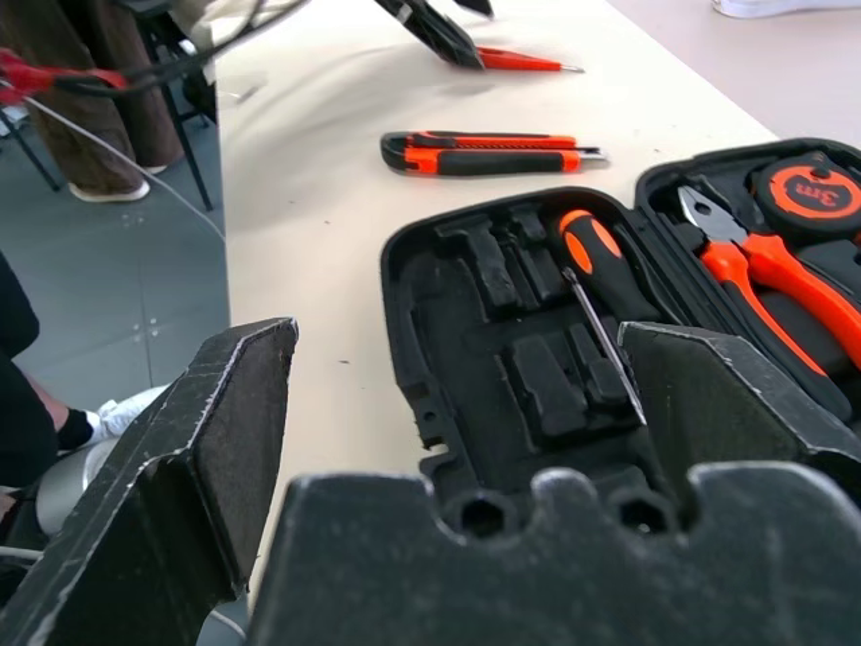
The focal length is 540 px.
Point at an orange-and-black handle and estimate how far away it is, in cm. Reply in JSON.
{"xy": [602, 268], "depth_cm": 27.2}
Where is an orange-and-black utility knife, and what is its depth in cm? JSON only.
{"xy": [435, 151], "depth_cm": 36.2}
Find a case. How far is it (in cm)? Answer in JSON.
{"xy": [513, 389], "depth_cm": 24.9}
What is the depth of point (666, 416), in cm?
8.7
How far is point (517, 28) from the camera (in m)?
0.501
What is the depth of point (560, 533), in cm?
4.7
